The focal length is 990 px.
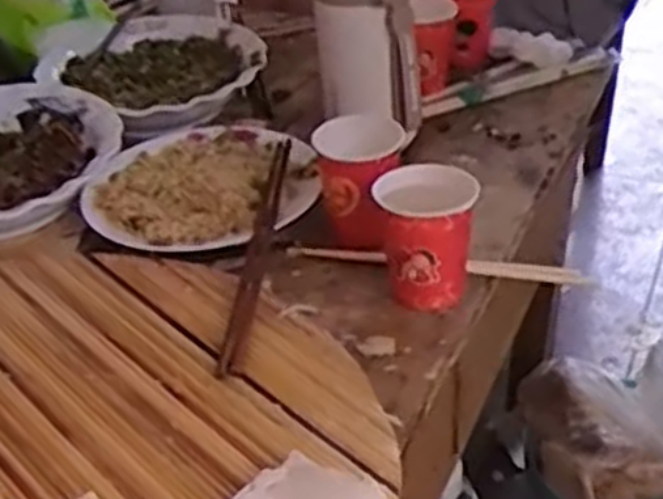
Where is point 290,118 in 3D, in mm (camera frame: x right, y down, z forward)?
(-43, -139, 1053)

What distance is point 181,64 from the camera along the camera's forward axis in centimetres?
106.5

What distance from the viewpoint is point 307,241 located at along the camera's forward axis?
794 millimetres

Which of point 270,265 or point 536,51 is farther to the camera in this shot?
point 536,51

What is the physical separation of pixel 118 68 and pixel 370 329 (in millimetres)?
494

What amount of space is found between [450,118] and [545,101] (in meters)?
0.107

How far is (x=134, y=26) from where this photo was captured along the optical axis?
3.673 feet

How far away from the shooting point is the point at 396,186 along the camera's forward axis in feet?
2.319

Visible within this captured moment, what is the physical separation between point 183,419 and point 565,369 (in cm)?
57.9

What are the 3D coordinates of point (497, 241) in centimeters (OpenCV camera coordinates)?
(13.1, -0.6, 78.4)

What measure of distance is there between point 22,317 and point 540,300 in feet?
2.276

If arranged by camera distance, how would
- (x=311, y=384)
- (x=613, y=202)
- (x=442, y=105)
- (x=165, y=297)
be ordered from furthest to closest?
(x=613, y=202) > (x=442, y=105) > (x=165, y=297) > (x=311, y=384)

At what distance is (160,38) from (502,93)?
392 millimetres

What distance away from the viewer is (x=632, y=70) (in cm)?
229.0

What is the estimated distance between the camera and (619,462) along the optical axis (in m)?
1.015

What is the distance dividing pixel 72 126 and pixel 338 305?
1.173ft

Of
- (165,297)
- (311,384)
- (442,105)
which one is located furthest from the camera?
(442,105)

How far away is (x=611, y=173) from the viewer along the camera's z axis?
1.950 m

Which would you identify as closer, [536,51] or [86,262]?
[86,262]

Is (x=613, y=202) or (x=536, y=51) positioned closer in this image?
(x=536, y=51)

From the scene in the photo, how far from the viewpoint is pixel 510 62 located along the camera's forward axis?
1073 millimetres

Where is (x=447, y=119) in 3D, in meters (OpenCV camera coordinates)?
(0.113, -0.126, 0.964)

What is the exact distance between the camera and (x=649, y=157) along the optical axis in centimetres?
196.1
